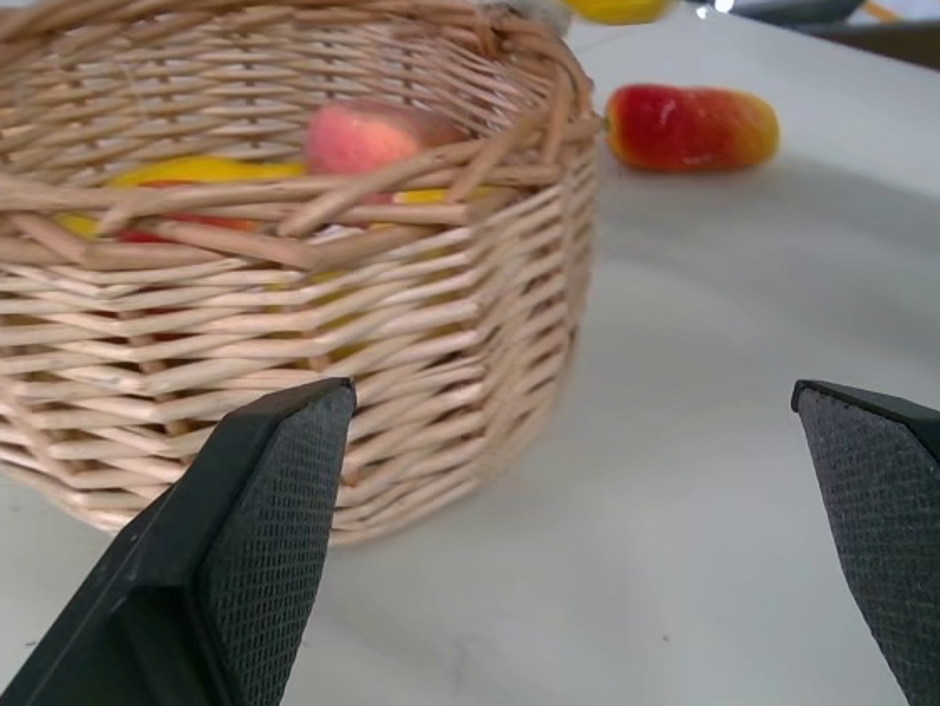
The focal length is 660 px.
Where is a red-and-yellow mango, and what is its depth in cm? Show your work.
Pixel: (689, 126)
Edge pixels: (693, 88), (693, 173)
Span in the image = 173 - 88 = 85 px
True span ≈ 4.7 cm
Depth = focal length · true span / span in the image = 660 · 4.7 / 85 = 36.5 cm
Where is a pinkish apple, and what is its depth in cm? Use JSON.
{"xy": [382, 129], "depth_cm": 24.2}
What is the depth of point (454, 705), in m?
0.155
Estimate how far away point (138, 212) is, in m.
0.116
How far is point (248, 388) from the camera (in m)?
0.139
